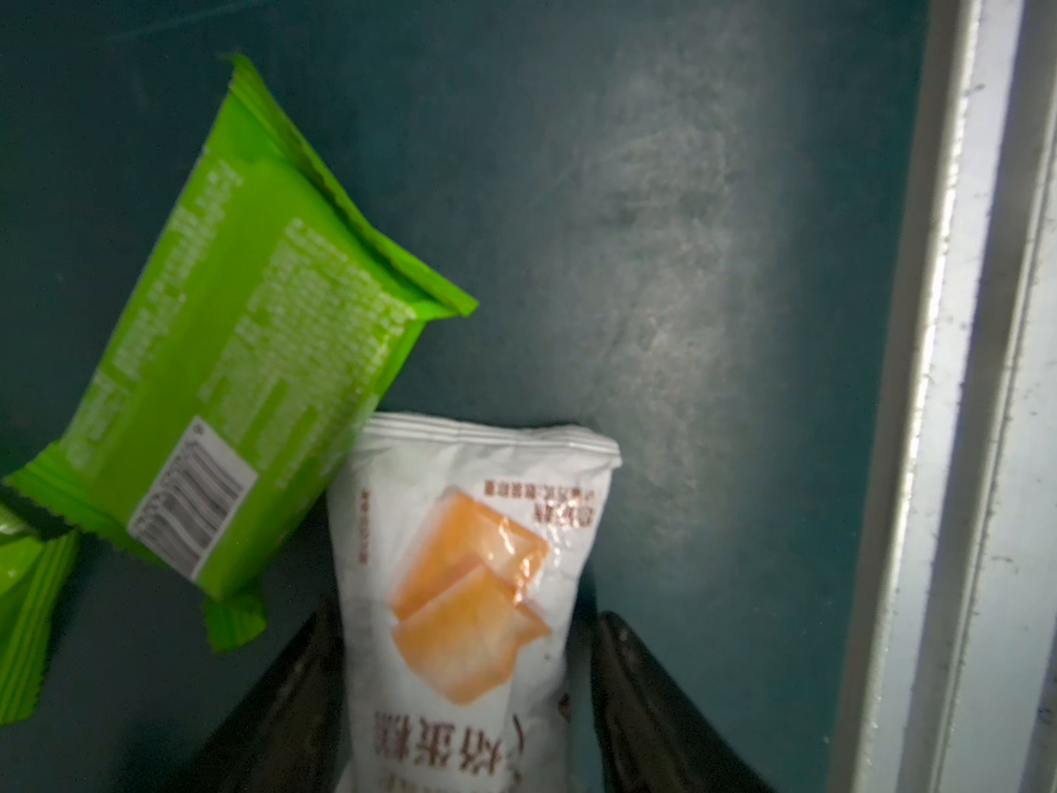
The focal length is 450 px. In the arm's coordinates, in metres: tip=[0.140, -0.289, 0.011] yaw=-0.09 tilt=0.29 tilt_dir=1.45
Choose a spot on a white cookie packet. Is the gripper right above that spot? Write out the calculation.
White cookie packet: at (464, 509)
Where the gripper would land: (471, 638)
Offset right in the picture ≈ -0.001 m
Offset up in the picture ≈ 0.034 m
Picture right, in the arm's axes = (cos(yaw), sin(yaw)) = (cos(-0.09), sin(-0.09)) = (0.996, -0.090)
Picture up, in the arm's axes = (-sin(yaw), cos(yaw)) = (0.090, 0.996)
Move = offset right × picture right + offset up × picture up = -0.001 × (0.996, -0.090) + 0.034 × (0.090, 0.996) = (0.002, 0.034) m
New position = tip + move = (0.140, -0.289) + (0.002, 0.034) = (0.142, -0.255) m
Distance to move = √(0.002² + 0.034²) = 0.034 m
Lined up (within 0.02 m)? 0.034 ≥ 0.02, so no
